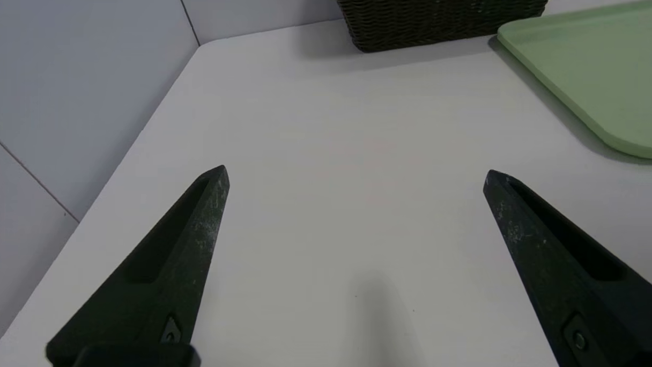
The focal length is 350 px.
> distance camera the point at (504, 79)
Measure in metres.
0.355 metres
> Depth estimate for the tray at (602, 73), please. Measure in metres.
0.329 metres
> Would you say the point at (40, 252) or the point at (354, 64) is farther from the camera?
The point at (354, 64)
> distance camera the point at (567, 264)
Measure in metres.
0.078 metres
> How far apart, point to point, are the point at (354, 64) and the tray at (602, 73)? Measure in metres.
0.261 metres
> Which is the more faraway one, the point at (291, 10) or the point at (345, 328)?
The point at (291, 10)
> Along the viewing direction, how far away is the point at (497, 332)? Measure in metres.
0.175 metres
